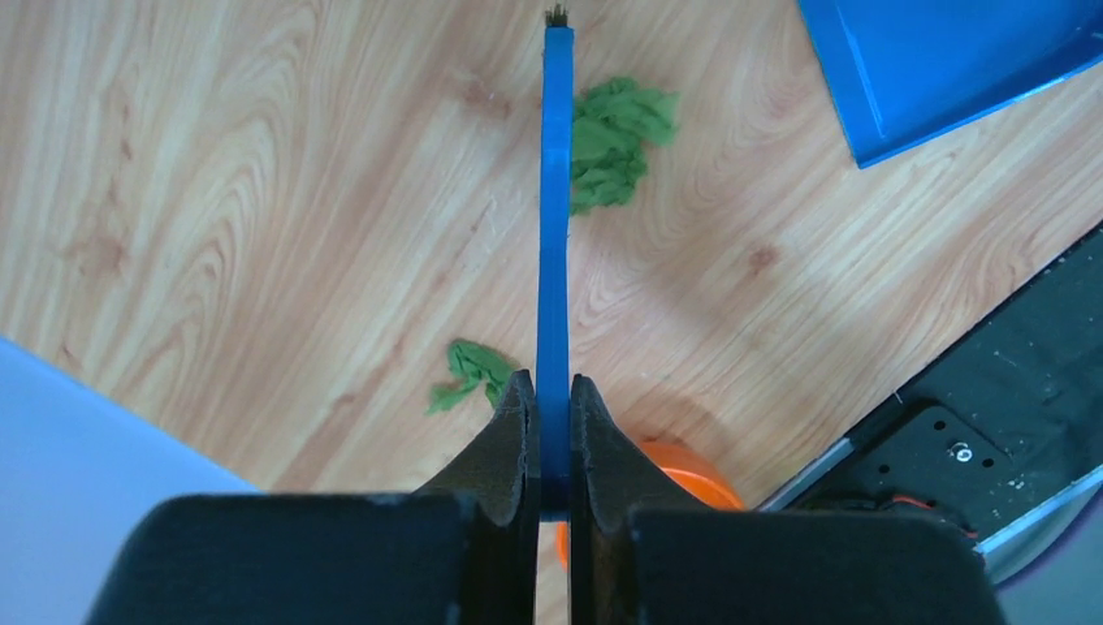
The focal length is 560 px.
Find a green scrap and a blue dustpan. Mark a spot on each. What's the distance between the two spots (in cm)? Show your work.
Green scrap: pixel (622, 111), depth ≈ 28.1 cm
Blue dustpan: pixel (929, 61), depth ≈ 25.8 cm
Gap across the image ≈ 14.1 cm
Depth gap = 28.1 - 25.8 = 2.3 cm
Straight-line distance = √(gap across the image² + depth gap²) = √(14.1² + 2.3²) = 14.3 cm
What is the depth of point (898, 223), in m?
0.289
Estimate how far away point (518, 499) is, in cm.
7.1
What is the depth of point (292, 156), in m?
0.309
